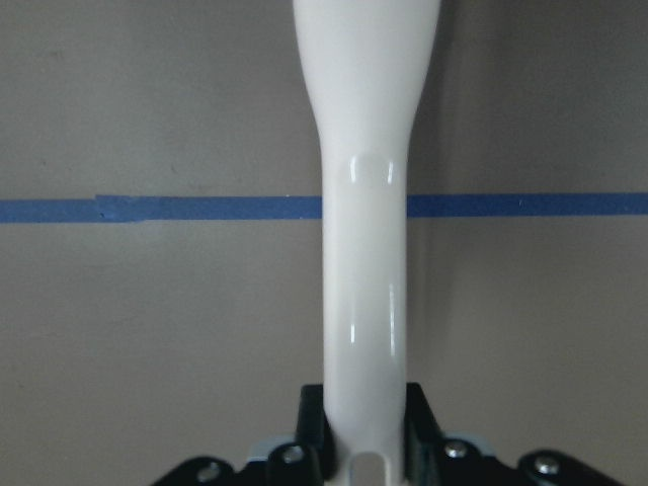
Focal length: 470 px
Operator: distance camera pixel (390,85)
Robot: ~123 millimeters
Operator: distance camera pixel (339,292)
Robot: ~130 millimeters
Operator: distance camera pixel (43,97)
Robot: ~168 millimeters
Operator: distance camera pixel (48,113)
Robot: ~171 millimeters
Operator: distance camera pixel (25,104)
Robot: ~169 millimeters
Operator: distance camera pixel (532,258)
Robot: ~204 millimeters
